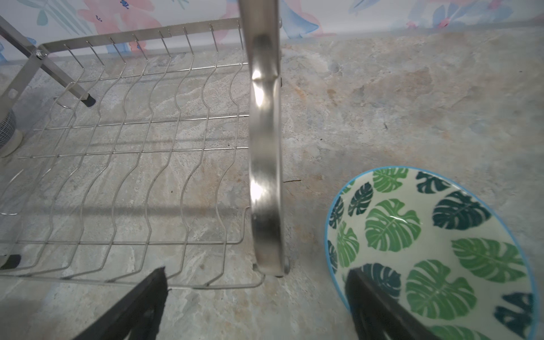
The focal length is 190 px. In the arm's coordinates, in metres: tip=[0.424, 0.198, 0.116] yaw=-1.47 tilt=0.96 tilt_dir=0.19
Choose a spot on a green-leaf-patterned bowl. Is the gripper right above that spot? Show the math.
Green-leaf-patterned bowl: at (408, 227)
Spot straight below the gripper: (269, 277)
Gap right in the image: about 0.130 m
Gap up in the image: about 0.037 m
Image right, in the arm's axes = (cos(yaw), sin(yaw)) = (cos(-1.47), sin(-1.47)) = (0.101, -0.995)
Image up, in the arm's axes = (-sin(yaw), cos(yaw)) = (0.995, 0.101)
Move = gap right * image right + gap up * image up = 0.130 * (0.101, -0.995) + 0.037 * (0.995, 0.101) = (0.050, -0.126) m
Goal = tip + move = (0.424, 0.198) + (0.050, -0.126) = (0.474, 0.072) m
Distance to move = sqrt(0.050^2 + (-0.126)^2) = 0.136 m
Lined up (within 0.02 m)? 0.136 >= 0.02, so no
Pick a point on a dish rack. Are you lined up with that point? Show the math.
Dish rack: at (93, 240)
Spot straight below the gripper: (269, 277)
Gap right in the image: about -0.203 m
Gap up in the image: about 0.038 m
Image right, in the arm's axes = (cos(yaw), sin(yaw)) = (cos(-1.47), sin(-1.47)) = (0.101, -0.995)
Image up, in the arm's axes = (-sin(yaw), cos(yaw)) = (0.995, 0.101)
Move = gap right * image right + gap up * image up = -0.203 * (0.101, -0.995) + 0.038 * (0.995, 0.101) = (0.017, 0.206) m
Goal = tip + move = (0.424, 0.198) + (0.017, 0.206) = (0.441, 0.404) m
Distance to move = sqrt(0.017^2 + 0.206^2) = 0.207 m
Lined up (within 0.02 m)? 0.207 >= 0.02, so no
